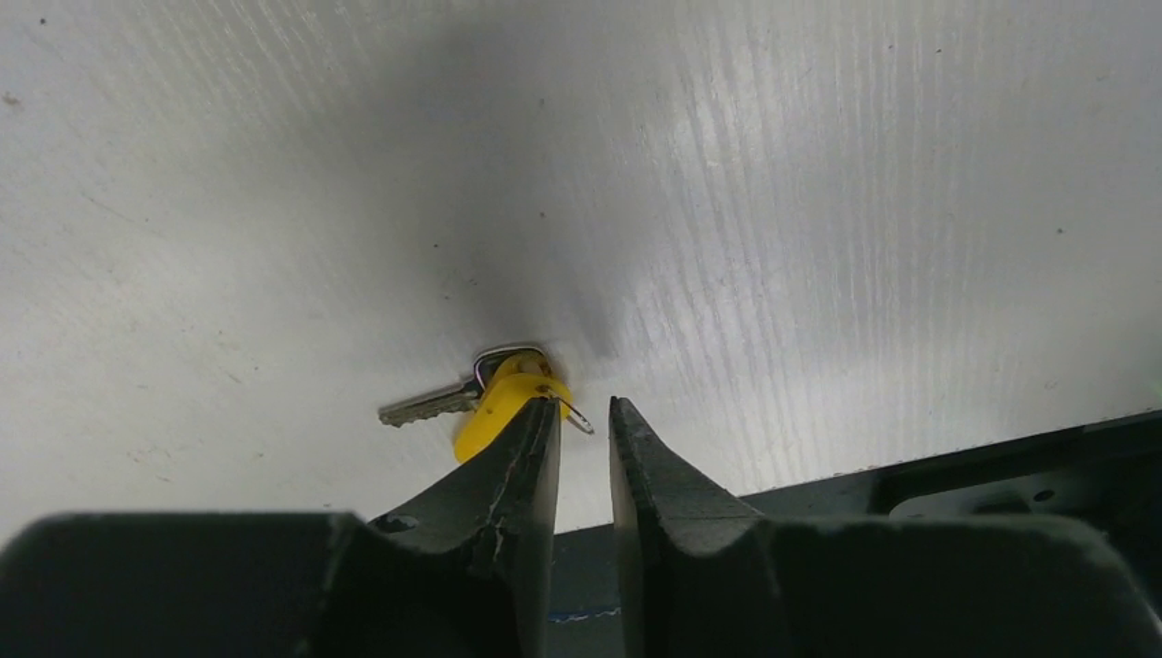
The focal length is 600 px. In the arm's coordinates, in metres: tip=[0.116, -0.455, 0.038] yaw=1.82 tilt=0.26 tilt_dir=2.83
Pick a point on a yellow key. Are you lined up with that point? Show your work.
Yellow key: pixel (522, 383)
Where the gripper would land: (577, 381)
Error right in the picture ≈ -0.014 m
Error up in the picture ≈ 0.005 m
Picture right, in the arm's axes = (cos(yaw), sin(yaw)) = (cos(1.82), sin(1.82)) = (-0.247, 0.969)
Picture up, in the arm's axes = (-sin(yaw), cos(yaw)) = (-0.969, -0.247)
Move = error right × picture right + error up × picture up = -0.014 × (-0.247, 0.969) + 0.005 × (-0.969, -0.247) = (-0.001, -0.015) m
Goal = tip + move = (0.116, -0.455) + (-0.001, -0.015) = (0.115, -0.470) m
Length of the move = √((-0.001)² + (-0.015)²) = 0.015 m
Lined up (within 0.02 m)? 0.015 < 0.02, so yes
